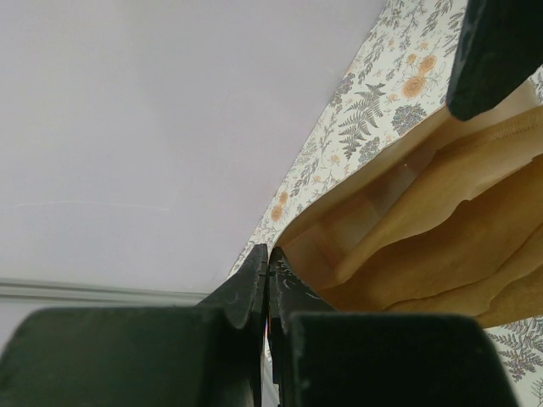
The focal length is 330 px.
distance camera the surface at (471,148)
13.8 cm.
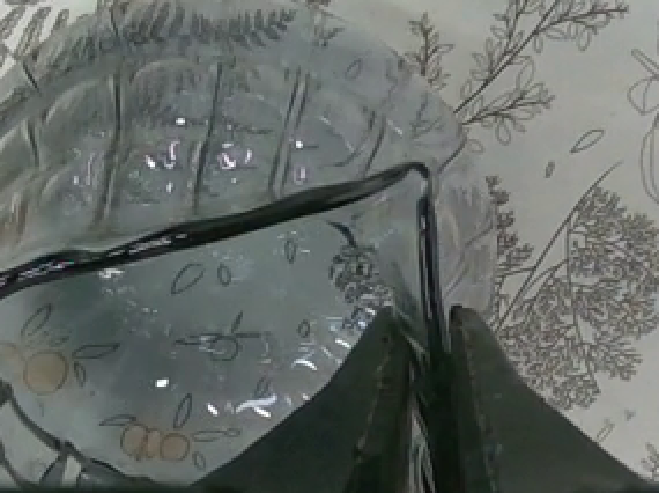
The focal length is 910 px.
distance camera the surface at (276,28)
18.9 cm.
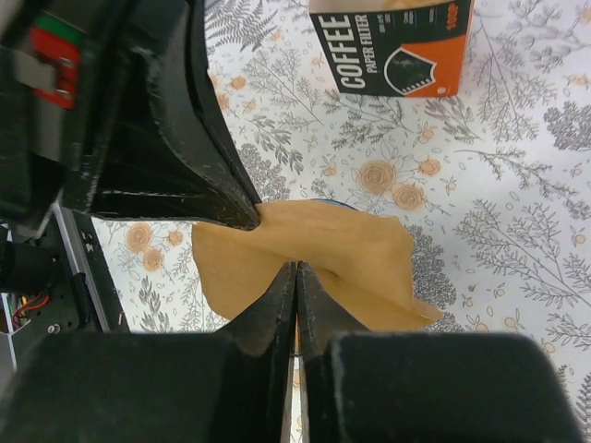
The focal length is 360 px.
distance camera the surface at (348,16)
30.4 cm.
